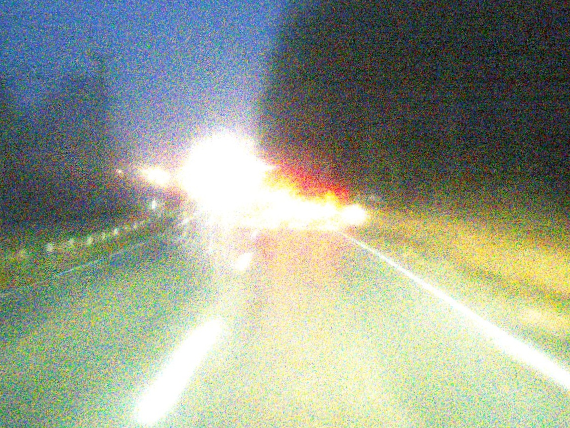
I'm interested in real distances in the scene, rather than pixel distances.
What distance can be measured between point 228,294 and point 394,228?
1903cm

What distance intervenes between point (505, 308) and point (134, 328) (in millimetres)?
5126

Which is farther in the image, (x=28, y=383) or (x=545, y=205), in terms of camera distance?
(x=545, y=205)

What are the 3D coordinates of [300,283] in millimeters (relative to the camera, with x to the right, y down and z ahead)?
(270, 1143, 14043)

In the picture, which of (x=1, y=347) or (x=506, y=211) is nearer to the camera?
(x=1, y=347)

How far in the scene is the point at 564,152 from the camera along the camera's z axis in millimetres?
23218

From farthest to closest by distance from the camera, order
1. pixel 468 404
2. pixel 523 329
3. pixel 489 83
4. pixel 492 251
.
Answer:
1. pixel 489 83
2. pixel 492 251
3. pixel 523 329
4. pixel 468 404

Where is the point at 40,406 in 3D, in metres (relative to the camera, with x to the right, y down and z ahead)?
(-1.83, 1.37, 6.17)

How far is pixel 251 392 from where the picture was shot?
6.68m

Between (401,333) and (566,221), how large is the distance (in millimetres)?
12750

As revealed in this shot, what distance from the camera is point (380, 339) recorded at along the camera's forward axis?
28.9 ft

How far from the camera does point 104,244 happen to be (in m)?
22.6

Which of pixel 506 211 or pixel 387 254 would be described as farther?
pixel 506 211

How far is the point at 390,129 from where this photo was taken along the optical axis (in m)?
49.9

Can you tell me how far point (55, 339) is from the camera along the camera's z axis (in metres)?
8.72

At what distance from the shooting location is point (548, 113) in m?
21.8

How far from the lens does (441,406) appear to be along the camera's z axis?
20.1ft

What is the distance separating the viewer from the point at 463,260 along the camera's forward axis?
1837 centimetres

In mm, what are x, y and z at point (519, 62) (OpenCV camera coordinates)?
(7116, -4403, 24348)

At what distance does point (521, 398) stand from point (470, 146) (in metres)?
32.1

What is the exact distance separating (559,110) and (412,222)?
9.89 metres

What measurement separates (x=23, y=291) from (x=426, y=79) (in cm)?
3084

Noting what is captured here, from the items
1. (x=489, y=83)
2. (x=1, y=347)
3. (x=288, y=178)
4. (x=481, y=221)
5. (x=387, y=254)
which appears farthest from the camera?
(x=288, y=178)
